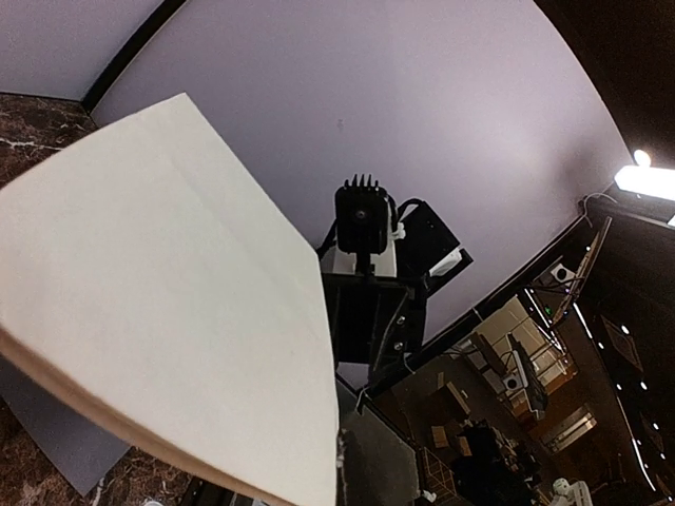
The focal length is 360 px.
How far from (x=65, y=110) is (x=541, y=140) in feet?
3.416

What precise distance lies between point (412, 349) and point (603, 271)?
4.880 m

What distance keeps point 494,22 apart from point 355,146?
425 millimetres

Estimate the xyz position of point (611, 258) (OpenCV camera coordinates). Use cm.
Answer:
(341.6, 5.2, 345.8)

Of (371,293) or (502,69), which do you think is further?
(502,69)

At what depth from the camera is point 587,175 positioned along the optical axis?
0.675m

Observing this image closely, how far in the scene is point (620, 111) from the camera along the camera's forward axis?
72.11 inches

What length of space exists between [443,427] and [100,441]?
141.56 inches

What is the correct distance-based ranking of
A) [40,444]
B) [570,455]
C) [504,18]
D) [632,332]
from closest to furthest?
[40,444]
[504,18]
[632,332]
[570,455]

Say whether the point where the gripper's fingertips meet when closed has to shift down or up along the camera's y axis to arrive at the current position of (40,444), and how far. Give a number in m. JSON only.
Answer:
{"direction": "down", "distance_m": 0.123}

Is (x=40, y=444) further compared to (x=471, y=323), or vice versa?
(x=471, y=323)

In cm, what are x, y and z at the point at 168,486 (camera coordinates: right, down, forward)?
(-3.9, 5.6, 6.9)

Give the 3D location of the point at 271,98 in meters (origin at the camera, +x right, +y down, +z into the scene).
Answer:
(-0.120, -0.329, 0.710)

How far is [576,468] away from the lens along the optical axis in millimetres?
3762

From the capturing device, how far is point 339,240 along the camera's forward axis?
0.266m

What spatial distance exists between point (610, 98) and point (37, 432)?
3017mm

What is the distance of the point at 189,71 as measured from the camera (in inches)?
27.89

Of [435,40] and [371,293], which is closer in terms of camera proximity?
[371,293]

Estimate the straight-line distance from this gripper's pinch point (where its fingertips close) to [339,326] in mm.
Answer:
180

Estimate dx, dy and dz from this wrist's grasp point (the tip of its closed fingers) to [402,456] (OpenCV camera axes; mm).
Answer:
(183, 455, 710)

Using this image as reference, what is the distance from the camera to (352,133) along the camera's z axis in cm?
71.3

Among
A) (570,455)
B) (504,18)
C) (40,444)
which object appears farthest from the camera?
(570,455)

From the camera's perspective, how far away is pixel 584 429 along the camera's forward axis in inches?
158.39

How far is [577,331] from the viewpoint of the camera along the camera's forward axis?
483.8cm

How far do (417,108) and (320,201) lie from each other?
283 mm

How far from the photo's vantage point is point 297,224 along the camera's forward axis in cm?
76.9

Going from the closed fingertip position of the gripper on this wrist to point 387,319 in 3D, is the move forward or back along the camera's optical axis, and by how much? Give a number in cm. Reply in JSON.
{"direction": "forward", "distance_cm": 14.6}
